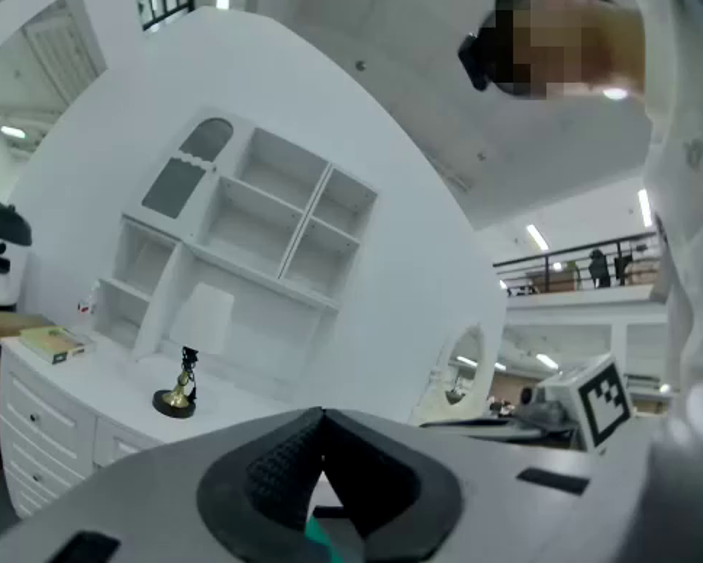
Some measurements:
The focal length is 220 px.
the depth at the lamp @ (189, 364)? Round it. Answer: The lamp @ (189, 364) is at a depth of 0.49 m.
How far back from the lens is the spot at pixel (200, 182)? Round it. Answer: The depth of the spot at pixel (200, 182) is 0.73 m.
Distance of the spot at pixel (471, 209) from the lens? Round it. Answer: From the viewpoint of this photo, the spot at pixel (471, 209) is 5.65 m away.
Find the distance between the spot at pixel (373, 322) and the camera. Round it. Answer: From the look of it, the spot at pixel (373, 322) is 1.25 m from the camera.
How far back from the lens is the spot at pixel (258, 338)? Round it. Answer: Looking through the camera, the spot at pixel (258, 338) is about 0.98 m away.
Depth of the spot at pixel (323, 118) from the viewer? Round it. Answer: In this image, the depth of the spot at pixel (323, 118) is roughly 1.31 m.
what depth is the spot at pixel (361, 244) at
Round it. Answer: The spot at pixel (361, 244) sits 1.03 m from the camera.
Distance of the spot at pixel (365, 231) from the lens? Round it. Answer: The distance between the camera and the spot at pixel (365, 231) comes out to 1.05 m.
